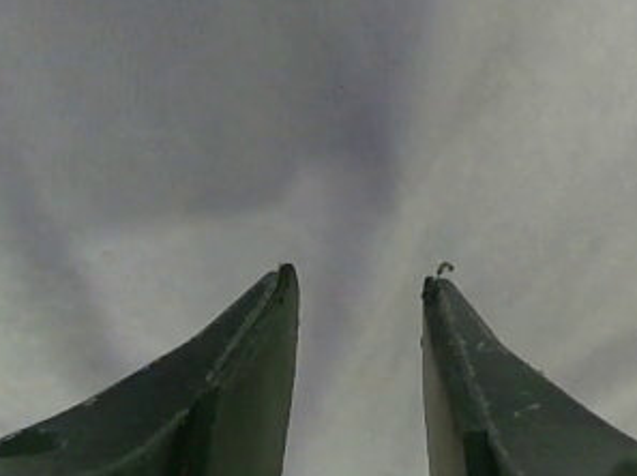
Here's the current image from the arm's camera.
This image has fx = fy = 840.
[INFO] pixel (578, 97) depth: 17.5 cm
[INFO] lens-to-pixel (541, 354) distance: 21.5 cm
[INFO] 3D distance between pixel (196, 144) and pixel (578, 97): 8.1 cm
